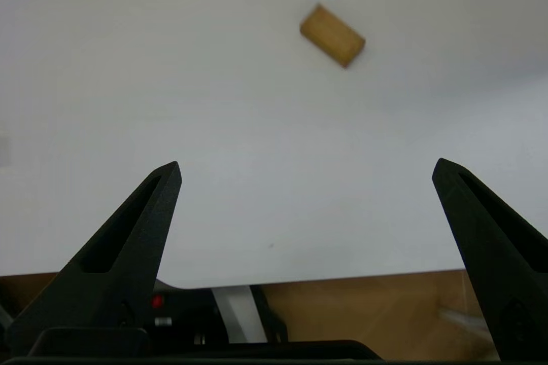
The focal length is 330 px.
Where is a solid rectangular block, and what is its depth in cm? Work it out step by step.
Location: (332, 35)
Edge pixels: (321, 50), (343, 21)
Size in pixels = sqrt((343 - 321)^2 + (50 - 21)^2) = 36 px
True size ≈ 3.4 cm
Depth = focal length * true size / size in pixels = 330 * 3.4 / 36 = 31.2 cm
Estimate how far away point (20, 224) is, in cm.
30.6
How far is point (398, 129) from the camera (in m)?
0.310
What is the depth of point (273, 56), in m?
0.321
